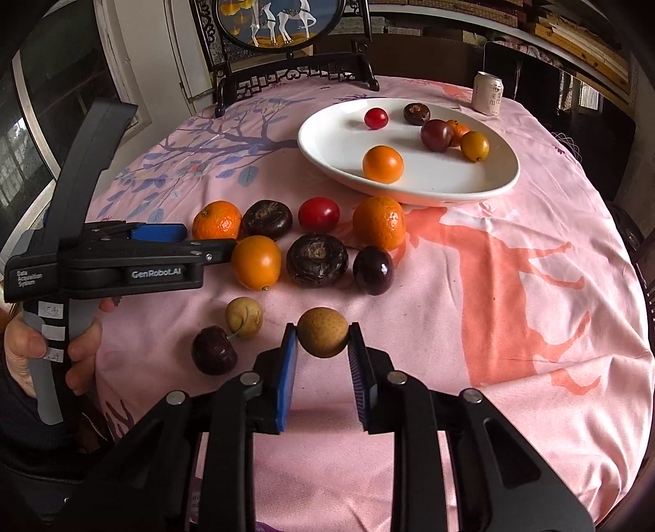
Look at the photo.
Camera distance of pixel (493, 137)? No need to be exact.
9 in
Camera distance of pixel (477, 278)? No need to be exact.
6 in
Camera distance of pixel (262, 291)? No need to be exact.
7 in
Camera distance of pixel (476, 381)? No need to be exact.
5 in
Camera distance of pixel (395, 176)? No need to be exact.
8 in
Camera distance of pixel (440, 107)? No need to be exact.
11 in
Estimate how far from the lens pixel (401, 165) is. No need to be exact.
8 in
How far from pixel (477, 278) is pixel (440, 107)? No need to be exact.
11 in
